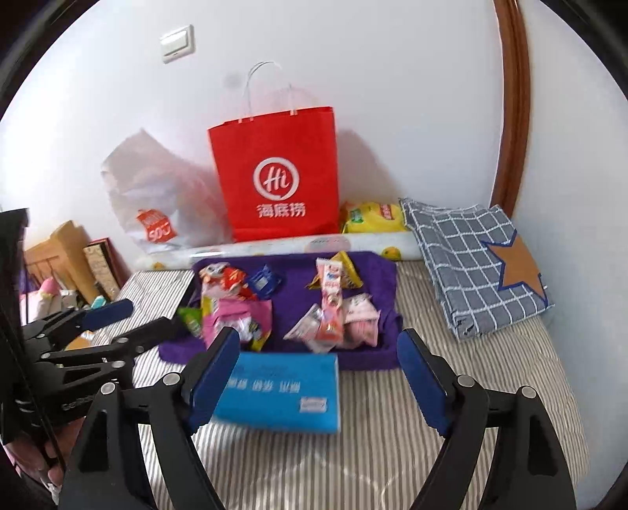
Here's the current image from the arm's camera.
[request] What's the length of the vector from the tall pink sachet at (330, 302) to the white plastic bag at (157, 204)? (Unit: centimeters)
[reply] Best guess: 38.1 cm.
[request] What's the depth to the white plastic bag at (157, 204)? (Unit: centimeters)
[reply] 38.8 cm or so.
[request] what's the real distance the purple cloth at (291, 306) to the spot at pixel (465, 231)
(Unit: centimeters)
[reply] I get 37.5 cm.
